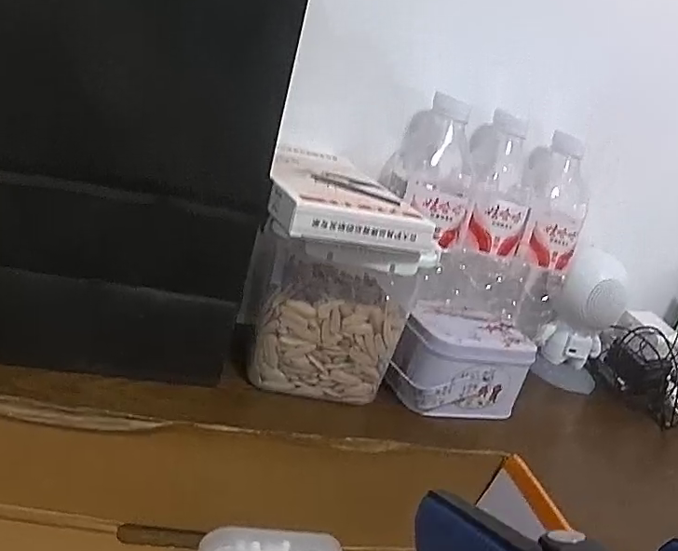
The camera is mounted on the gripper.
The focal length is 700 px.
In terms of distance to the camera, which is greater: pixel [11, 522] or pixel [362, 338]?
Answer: pixel [362, 338]
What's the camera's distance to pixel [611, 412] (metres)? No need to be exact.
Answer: 0.63
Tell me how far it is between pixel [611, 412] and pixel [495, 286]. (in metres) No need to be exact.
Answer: 0.18
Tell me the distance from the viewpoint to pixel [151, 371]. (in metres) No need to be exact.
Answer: 0.45
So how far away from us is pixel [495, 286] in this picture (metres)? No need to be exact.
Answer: 0.60
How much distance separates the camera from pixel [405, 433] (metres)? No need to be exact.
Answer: 0.49
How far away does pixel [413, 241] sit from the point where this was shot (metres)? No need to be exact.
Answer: 0.44
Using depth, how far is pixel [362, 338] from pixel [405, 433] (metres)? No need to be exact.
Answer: 0.08
